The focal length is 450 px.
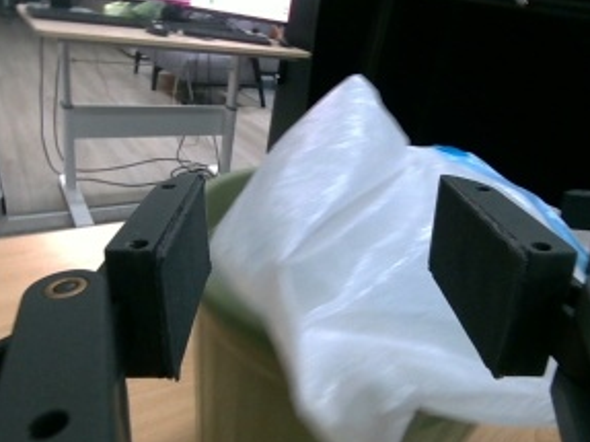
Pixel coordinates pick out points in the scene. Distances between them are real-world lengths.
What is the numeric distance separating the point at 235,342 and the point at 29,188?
2041 mm

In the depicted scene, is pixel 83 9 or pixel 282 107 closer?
pixel 83 9

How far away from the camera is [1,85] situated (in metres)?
3.11

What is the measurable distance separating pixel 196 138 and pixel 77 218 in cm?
122.3

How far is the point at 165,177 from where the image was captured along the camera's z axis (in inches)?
88.31

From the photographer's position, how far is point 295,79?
6.761ft

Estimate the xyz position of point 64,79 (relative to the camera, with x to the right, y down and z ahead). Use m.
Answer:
(-0.879, -0.543, 1.699)

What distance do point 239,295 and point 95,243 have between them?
0.43m

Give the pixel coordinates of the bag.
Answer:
(344, 231)

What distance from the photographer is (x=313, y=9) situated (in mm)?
1821

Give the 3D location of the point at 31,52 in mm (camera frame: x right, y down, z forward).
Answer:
(-2464, -1581, 4160)

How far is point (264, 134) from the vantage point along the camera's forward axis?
3164 millimetres

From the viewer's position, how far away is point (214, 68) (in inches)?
121.22

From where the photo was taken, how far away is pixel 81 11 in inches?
63.36

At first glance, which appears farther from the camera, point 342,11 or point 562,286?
point 342,11

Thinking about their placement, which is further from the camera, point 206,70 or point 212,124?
point 206,70

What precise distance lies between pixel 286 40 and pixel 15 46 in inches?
142.86

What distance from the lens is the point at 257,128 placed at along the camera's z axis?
327.1 cm
